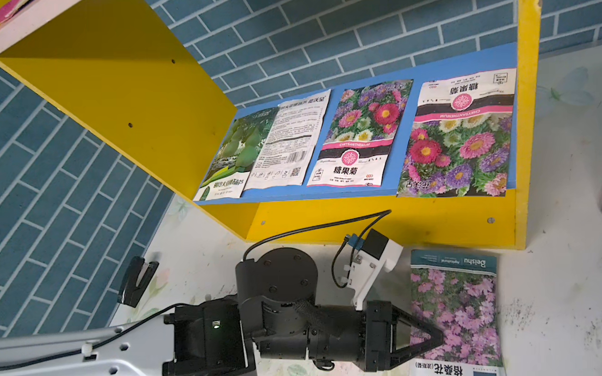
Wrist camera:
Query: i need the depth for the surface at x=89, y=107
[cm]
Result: 46.4 centimeters
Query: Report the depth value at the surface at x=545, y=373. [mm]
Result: 278 millimeters
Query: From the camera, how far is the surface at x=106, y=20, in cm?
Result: 49.1 centimeters
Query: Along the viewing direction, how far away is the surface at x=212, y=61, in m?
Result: 0.830 meters
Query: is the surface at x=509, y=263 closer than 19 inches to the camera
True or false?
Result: true
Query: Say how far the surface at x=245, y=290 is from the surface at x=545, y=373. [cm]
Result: 33.1 centimeters
